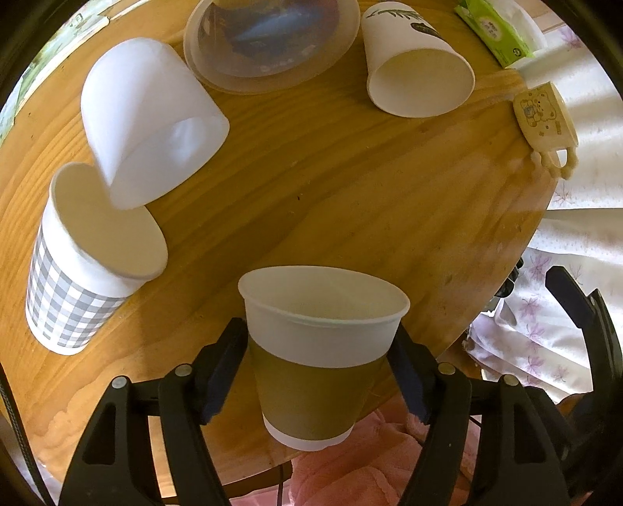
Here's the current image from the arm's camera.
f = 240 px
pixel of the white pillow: not found
the sleeved cup at pixel 319,350 z distance from camera (metres): 0.07
depth of pixel 300,335 (metres): 0.07
wooden table position in the image: 312,187
